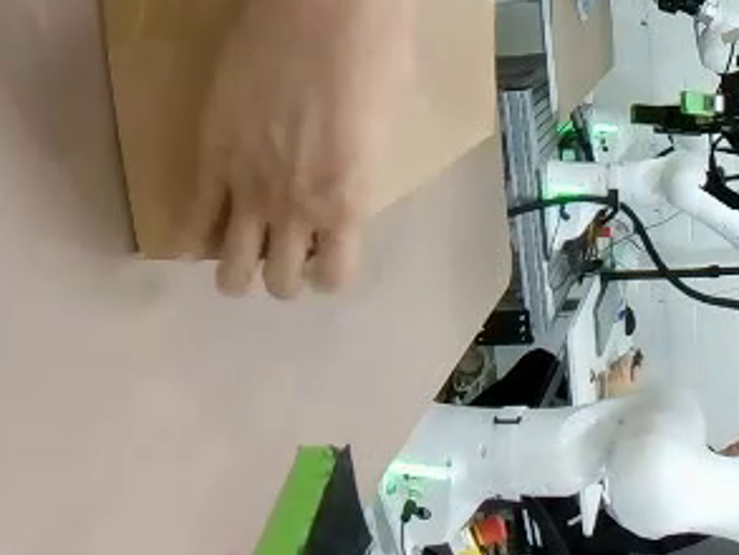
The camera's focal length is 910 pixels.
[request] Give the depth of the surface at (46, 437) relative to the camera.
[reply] About 15.8 inches.
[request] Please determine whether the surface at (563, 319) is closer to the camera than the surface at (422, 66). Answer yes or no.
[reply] No.
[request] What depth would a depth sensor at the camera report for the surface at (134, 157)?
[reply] About 17.7 inches.
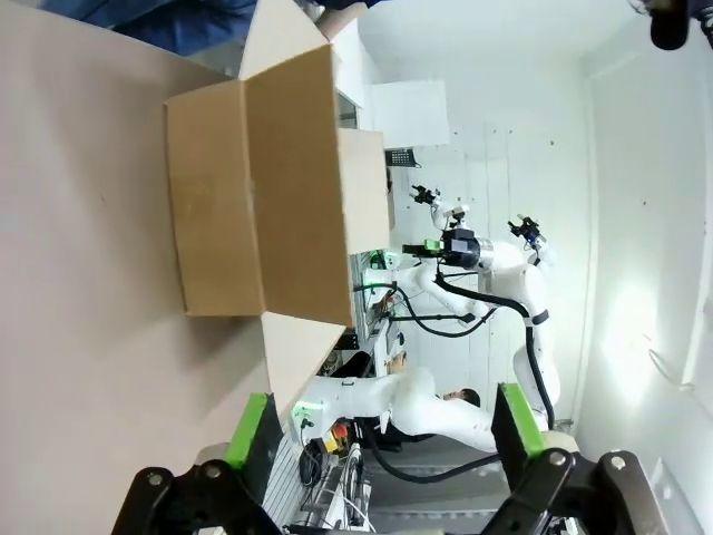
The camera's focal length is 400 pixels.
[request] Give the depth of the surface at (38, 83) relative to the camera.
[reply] About 8.8 inches.
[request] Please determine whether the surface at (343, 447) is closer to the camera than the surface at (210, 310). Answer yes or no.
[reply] No.
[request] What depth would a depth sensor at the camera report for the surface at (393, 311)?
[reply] About 106.1 inches.
